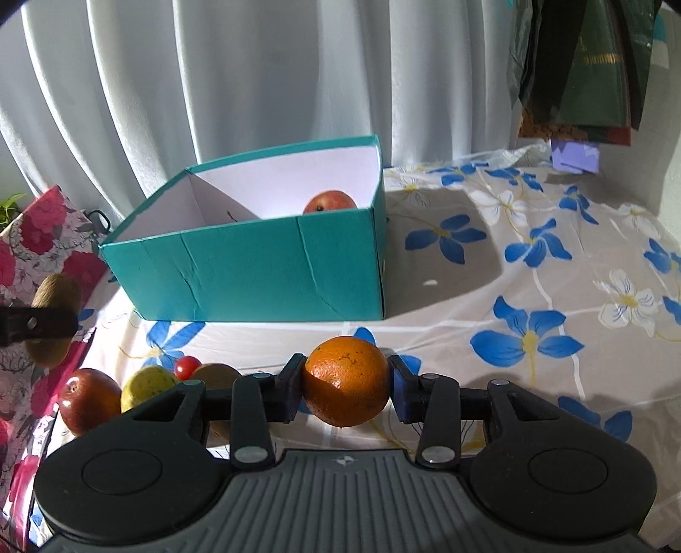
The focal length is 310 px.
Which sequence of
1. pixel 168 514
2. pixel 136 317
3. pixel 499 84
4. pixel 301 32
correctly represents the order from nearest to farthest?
pixel 168 514, pixel 136 317, pixel 301 32, pixel 499 84

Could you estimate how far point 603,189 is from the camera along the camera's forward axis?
41.0 centimetres

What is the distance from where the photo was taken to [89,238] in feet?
1.382

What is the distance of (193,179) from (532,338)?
473mm

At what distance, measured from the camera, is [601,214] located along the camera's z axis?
1.182 ft

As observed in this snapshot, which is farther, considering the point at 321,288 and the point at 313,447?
the point at 321,288

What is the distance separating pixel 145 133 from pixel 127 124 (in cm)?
4.1

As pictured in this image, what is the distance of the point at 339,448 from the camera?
0.198m

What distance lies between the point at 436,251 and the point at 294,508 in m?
0.330

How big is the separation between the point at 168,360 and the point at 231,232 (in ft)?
0.498

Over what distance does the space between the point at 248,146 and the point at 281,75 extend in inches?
5.41

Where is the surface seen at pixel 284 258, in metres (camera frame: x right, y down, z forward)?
(-0.046, -0.022, 0.243)

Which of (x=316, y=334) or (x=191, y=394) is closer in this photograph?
(x=191, y=394)

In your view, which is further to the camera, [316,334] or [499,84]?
[499,84]

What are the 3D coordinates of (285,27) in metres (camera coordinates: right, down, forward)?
(-0.092, -0.405, 0.368)

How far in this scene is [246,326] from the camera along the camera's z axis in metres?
0.299

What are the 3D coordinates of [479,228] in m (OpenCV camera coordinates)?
(0.168, -0.072, 0.368)

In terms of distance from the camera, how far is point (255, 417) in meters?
0.071

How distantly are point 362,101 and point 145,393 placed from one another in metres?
0.507

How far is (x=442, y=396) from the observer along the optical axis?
0.082 metres

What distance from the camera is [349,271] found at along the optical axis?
0.809 ft

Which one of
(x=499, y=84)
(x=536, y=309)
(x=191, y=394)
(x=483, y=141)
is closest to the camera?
(x=191, y=394)

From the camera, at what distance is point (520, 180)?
1.526ft
